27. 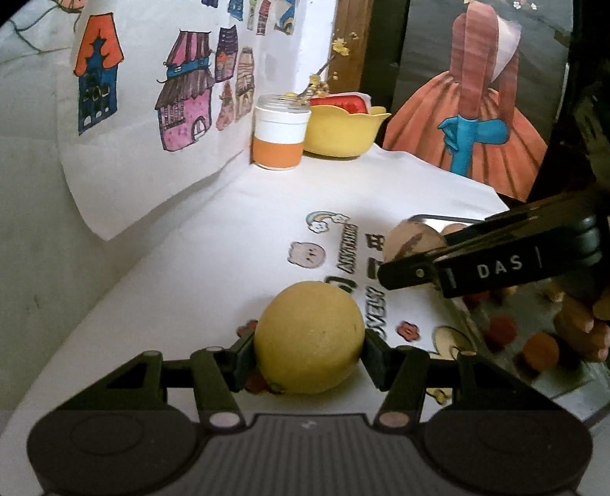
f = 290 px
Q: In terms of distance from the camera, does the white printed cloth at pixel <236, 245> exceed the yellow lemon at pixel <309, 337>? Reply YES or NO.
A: YES
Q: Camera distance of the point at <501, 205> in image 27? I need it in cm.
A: 48.0
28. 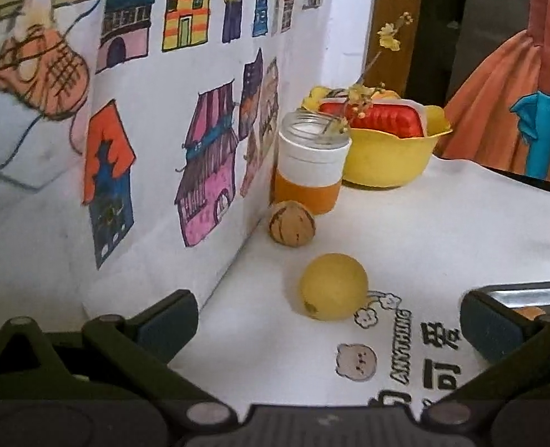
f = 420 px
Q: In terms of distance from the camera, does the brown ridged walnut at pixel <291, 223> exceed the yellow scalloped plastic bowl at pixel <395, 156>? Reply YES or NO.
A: NO
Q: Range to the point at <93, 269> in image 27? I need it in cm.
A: 16.6
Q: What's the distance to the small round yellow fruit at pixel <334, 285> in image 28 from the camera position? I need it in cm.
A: 32.1
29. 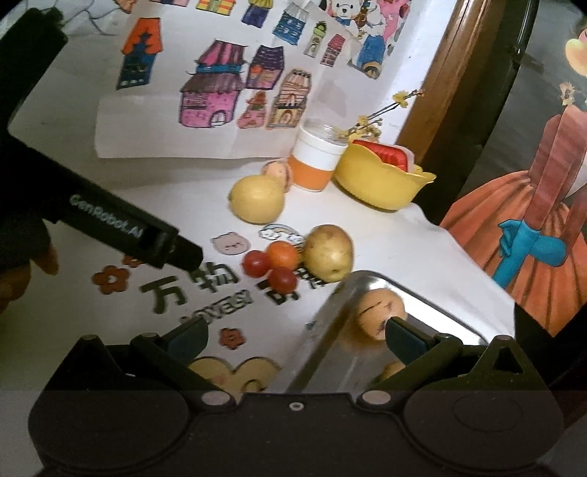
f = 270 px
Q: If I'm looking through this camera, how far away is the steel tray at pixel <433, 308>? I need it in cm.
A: 27.4
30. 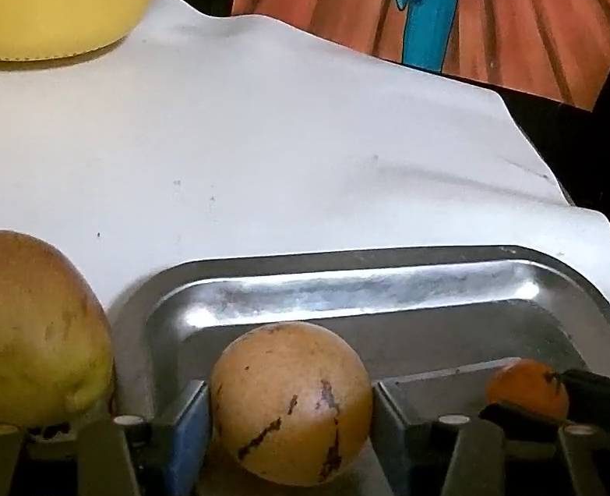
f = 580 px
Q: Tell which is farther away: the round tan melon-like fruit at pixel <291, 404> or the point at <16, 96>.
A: point at <16, 96>
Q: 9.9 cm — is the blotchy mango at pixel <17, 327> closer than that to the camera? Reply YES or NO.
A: NO
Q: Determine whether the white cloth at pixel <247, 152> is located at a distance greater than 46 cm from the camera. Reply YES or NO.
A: NO
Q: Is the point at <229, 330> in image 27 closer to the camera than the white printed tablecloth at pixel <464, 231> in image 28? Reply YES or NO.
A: YES
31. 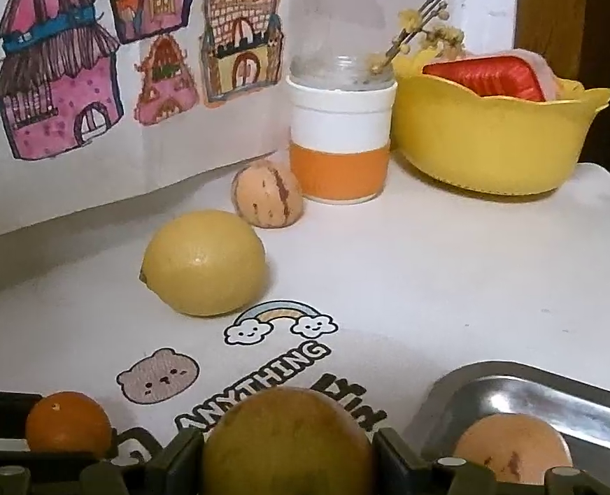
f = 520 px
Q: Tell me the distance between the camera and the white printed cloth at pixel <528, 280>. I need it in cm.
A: 31.4
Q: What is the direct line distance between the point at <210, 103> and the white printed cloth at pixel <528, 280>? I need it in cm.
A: 24.2
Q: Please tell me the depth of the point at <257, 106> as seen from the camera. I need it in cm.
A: 38.8
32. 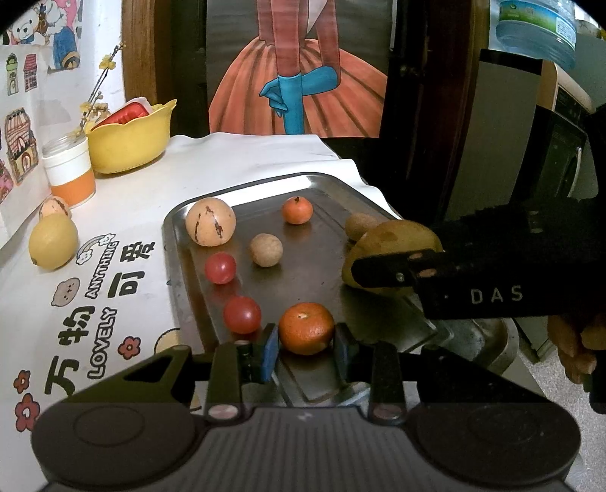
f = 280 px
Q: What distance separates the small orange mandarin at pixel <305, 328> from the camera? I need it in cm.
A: 15.1
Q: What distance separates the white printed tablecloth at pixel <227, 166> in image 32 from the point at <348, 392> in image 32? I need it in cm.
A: 38.1
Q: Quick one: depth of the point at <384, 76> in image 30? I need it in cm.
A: 45.9
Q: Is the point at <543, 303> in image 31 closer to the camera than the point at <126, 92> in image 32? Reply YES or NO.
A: YES
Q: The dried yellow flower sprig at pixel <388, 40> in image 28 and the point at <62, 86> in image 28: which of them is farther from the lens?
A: dried yellow flower sprig at pixel <388, 40> in image 28
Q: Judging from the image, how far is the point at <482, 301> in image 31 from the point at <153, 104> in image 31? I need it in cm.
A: 23.4
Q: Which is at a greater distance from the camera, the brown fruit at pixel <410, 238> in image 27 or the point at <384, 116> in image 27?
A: point at <384, 116> in image 27
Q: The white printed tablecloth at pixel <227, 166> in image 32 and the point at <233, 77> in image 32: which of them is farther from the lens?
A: point at <233, 77> in image 32
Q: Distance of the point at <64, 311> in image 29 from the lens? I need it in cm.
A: 13.7
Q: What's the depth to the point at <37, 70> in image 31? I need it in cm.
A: 25.8
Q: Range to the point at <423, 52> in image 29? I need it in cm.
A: 46.2
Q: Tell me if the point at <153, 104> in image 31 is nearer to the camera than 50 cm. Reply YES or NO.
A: YES
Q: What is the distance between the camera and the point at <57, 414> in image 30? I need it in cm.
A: 13.8
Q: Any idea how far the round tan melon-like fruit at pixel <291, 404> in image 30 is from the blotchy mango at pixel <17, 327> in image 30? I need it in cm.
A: 7.0
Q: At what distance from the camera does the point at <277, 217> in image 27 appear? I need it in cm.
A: 30.5
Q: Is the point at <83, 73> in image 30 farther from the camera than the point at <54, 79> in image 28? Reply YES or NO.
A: YES
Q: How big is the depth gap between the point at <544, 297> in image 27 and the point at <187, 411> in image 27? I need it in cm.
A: 11.6
